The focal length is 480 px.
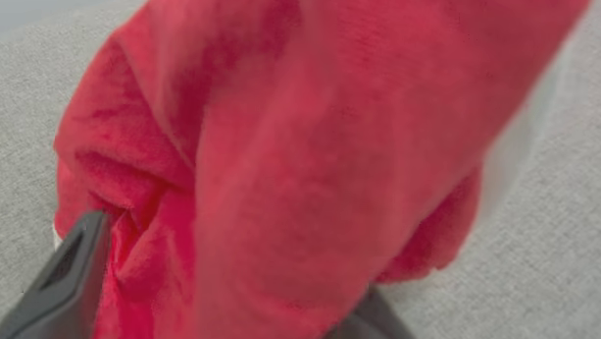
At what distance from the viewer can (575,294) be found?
19.5 cm

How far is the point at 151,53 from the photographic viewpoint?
0.108 metres

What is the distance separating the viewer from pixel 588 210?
228 mm

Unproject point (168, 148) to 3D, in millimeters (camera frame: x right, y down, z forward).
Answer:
(-36, -6, 126)

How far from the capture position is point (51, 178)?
20.4 centimetres

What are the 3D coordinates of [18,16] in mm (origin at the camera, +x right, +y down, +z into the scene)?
(-371, -206, 586)

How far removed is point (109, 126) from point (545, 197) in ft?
0.623

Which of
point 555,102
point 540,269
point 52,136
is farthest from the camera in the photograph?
point 555,102

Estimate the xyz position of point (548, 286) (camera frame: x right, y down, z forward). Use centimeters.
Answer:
(9.2, 4.4, 19.5)

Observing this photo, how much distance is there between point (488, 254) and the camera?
202 mm

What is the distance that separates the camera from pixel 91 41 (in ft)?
0.990

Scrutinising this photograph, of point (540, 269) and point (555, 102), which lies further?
point (555, 102)

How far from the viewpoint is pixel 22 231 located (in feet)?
0.598

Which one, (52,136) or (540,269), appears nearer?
(540,269)

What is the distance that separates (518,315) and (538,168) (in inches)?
3.33

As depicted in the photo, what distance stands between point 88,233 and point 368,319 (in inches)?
2.13

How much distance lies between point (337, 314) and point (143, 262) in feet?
0.234

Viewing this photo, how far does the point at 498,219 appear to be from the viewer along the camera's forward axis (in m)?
0.217

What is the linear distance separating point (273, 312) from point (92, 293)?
34 mm

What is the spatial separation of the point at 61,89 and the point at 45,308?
0.221 meters

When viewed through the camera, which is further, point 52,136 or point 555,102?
point 555,102

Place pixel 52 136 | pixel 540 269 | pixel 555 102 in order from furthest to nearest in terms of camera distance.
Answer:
1. pixel 555 102
2. pixel 52 136
3. pixel 540 269

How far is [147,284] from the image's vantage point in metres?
0.131
